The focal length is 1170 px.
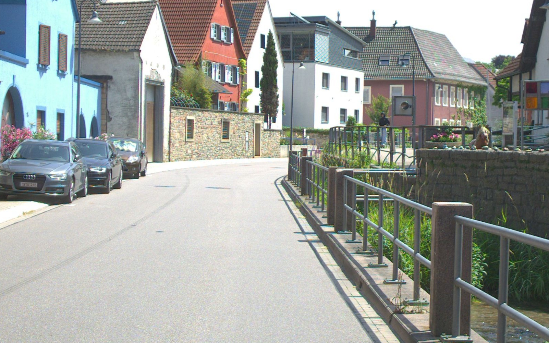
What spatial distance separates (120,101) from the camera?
5721 centimetres

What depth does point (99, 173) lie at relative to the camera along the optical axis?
31.3 metres

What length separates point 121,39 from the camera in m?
57.4

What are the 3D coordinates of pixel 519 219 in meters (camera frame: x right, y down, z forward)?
(3.85, 0.75, 18.44)

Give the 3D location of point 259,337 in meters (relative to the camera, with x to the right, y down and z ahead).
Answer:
(-0.13, 1.44, 10.27)

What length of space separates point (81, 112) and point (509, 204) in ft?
107

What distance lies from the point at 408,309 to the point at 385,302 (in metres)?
1.13

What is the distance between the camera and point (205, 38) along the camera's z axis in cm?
7415

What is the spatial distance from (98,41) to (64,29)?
11.9 meters

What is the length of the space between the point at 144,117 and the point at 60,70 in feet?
41.6

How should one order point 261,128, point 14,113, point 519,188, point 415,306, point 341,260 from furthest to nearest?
point 261,128, point 14,113, point 519,188, point 341,260, point 415,306

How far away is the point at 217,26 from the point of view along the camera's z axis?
2936 inches

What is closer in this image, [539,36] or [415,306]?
[415,306]

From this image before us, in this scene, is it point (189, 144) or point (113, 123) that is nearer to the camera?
point (113, 123)

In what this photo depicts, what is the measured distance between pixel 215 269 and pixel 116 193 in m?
17.2

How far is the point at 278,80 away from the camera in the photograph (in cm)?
7921

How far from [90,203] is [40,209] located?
9.94ft

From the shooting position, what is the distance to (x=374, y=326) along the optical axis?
11.3 metres

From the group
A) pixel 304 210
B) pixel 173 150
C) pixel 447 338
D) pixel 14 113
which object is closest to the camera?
pixel 447 338

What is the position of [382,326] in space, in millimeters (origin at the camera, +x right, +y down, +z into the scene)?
(1048, 1485, 11342)

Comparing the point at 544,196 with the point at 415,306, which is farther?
the point at 544,196

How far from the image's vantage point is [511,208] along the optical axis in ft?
61.4

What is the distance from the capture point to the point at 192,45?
2908 inches
